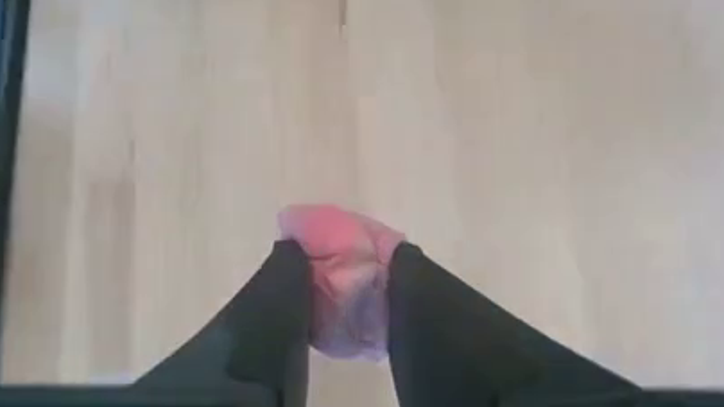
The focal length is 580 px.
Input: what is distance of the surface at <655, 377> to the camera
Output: ~26.7 cm.
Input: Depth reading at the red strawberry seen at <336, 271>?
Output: ~10.9 cm.
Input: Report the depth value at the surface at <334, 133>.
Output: ~32.2 cm.
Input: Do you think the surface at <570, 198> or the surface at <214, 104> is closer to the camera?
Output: The surface at <570, 198>.
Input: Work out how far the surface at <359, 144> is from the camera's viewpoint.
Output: ~31.8 cm.
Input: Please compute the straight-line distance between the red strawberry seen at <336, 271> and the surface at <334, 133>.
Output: ~21.9 cm.
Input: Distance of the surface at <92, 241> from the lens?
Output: ~33.3 cm.
